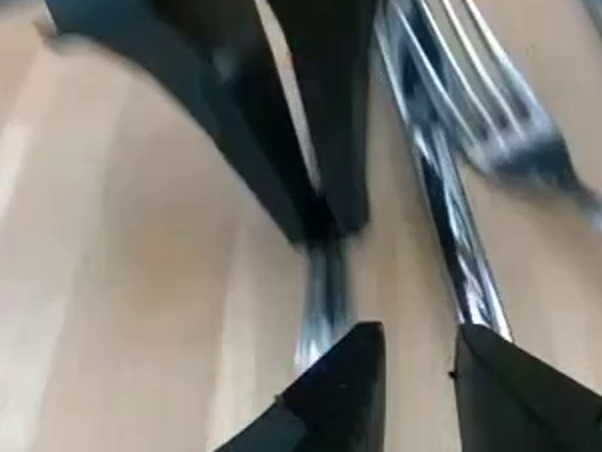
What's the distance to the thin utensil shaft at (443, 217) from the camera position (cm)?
17.2
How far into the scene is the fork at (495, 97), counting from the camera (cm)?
19.2
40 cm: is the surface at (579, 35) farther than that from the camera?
No.
